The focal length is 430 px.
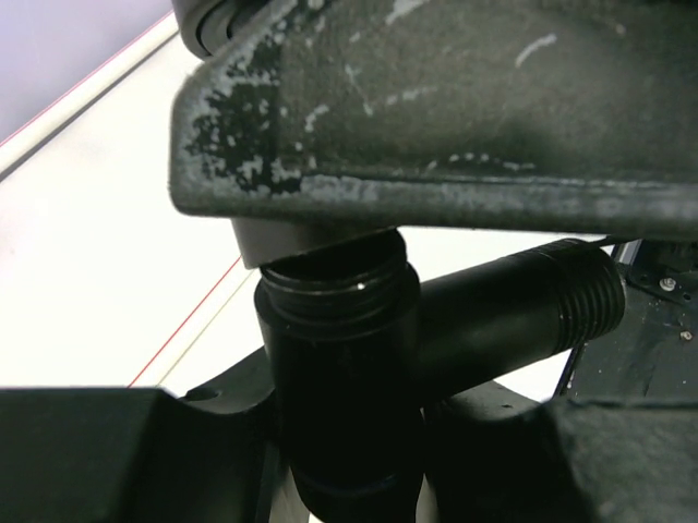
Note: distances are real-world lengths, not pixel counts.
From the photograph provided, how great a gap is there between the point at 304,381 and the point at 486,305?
37mm

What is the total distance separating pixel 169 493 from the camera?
3.0 cm

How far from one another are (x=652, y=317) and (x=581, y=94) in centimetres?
46.8

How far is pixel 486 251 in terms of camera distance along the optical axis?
1.526 feet

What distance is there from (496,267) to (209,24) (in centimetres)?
6.7

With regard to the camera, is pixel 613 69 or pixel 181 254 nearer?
pixel 613 69

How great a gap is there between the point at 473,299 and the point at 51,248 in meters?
0.573

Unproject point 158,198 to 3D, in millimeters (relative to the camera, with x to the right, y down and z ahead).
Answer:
(-245, -79, 530)

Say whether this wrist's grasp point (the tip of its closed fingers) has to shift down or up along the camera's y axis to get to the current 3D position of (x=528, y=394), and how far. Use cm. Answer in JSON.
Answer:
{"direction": "down", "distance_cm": 10.4}

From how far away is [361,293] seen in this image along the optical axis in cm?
6.3

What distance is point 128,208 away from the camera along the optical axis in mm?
527

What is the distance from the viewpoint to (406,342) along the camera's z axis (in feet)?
0.224

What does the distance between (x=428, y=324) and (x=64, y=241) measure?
1.854 feet

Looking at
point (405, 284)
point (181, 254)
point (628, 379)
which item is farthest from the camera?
point (181, 254)

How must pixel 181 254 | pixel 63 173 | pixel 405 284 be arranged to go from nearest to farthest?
pixel 405 284 < pixel 181 254 < pixel 63 173

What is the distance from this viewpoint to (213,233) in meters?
0.501

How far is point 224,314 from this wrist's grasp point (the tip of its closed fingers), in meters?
0.332

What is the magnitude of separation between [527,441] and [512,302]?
0.053m

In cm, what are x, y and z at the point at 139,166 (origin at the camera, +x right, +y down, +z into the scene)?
(-28.5, -12.7, 55.8)

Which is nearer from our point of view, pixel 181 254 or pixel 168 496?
pixel 168 496

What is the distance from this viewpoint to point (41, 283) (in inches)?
19.01

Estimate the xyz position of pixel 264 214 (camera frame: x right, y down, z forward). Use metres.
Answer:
(-0.009, -0.005, 0.041)

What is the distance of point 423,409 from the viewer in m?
0.033

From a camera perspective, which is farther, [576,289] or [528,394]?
[528,394]

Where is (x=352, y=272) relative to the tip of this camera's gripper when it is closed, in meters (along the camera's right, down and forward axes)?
(-0.001, -0.018, -0.088)

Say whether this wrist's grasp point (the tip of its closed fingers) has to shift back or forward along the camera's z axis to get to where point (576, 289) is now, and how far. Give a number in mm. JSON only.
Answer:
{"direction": "back", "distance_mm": 66}

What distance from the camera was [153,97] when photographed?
0.618 metres
